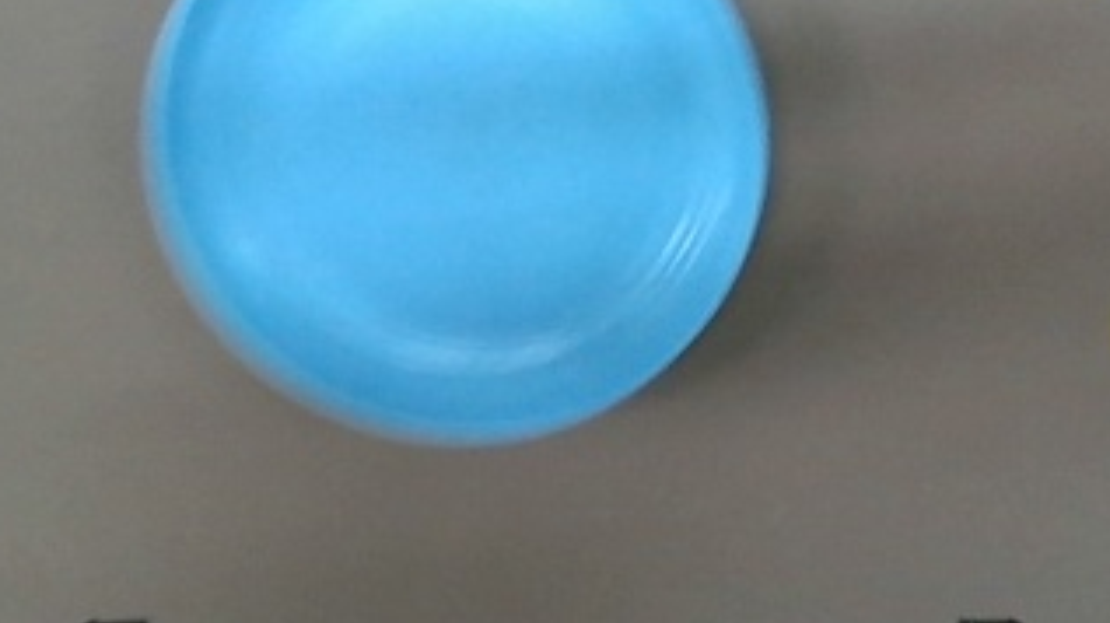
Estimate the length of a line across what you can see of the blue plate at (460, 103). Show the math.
Physical size ≈ 19.8 cm
Edge pixels: (145, 141), (765, 141)
Size in the image = 765 − 145 = 620 px
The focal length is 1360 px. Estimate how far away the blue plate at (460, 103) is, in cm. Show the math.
Depth = focal length × physical size / size in the image = 1360 × 19.8 / 620 = 43.4 cm
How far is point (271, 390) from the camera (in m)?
0.480
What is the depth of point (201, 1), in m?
0.427
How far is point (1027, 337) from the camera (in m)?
0.477
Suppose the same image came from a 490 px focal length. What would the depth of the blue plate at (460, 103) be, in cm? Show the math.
Depth = focal length × physical size / size in the image = 490 × 19.8 / 620 = 15.6 cm
